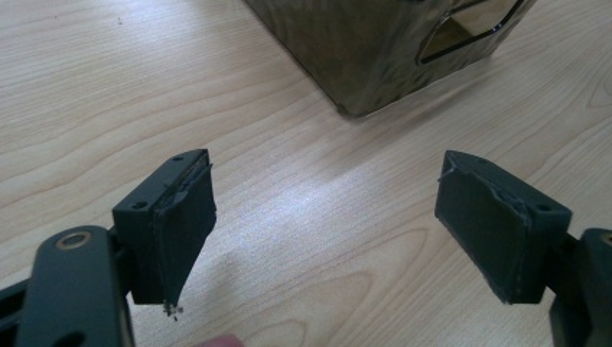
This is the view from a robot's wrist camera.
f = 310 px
Okay, the spot at (481, 242) versus the spot at (397, 116): which one's closer to the camera? Answer in a sentence. -> Looking at the spot at (481, 242) and the spot at (397, 116), the camera sits closer to the spot at (481, 242).
how far away is the spot at (355, 292) from the spot at (481, 242)
Measure in cm. Answer in a sentence. -> Taking depth into account, the spot at (481, 242) and the spot at (355, 292) are 6.8 cm apart.
Not the pixel distance, the real one: how far is the spot at (195, 327) from the spot at (397, 116) (cm)? Answer in a sentence. -> The segment joining the spot at (195, 327) and the spot at (397, 116) has a length of 15.5 cm.
